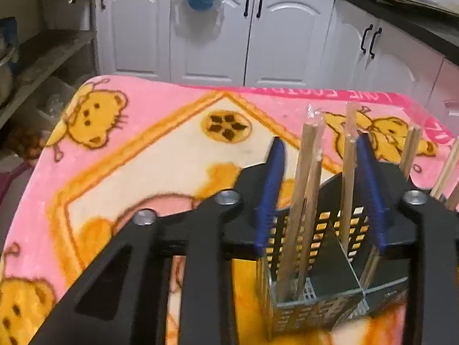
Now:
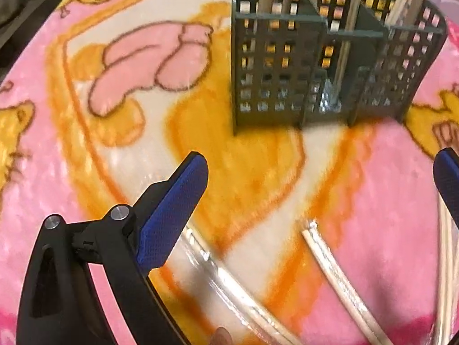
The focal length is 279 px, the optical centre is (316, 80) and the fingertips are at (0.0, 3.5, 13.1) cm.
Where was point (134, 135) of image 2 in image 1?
[170, 344]
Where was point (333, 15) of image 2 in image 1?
[355, 240]
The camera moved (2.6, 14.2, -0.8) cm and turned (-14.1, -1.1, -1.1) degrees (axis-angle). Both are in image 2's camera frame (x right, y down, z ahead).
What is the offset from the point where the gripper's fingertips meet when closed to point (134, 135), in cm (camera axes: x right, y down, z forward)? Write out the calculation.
In image 1: (170, 344)
Lens distortion: too large to triangulate
Depth ≈ 19.5 cm
Right of the camera ≈ -15.4 cm
Down from the camera ≈ 4.7 cm
Offset = (right, down, depth) - fingertips = (-15.4, 4.7, 19.5) - (0.0, 3.5, 13.1) = (-15.4, 1.2, 6.4) cm
Is that point where the fingertips would close? no
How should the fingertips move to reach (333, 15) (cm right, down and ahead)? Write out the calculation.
In image 1: (355, 240)
Lens distortion: too large to triangulate
Depth ≈ 26.3 cm
Right of the camera = (x - centre x) × depth / focal length = (333 - 316) × 26.3 / 279 = 1.6 cm
Down from the camera = (y - centre y) × depth / focal length = (15 - 80) × 26.3 / 279 = -6.1 cm
Offset = (right, down, depth) - fingertips = (1.6, -6.1, 26.3) - (0.0, 3.5, 13.1) = (1.6, -9.6, 13.2) cm
Is that point where the fingertips would close? no
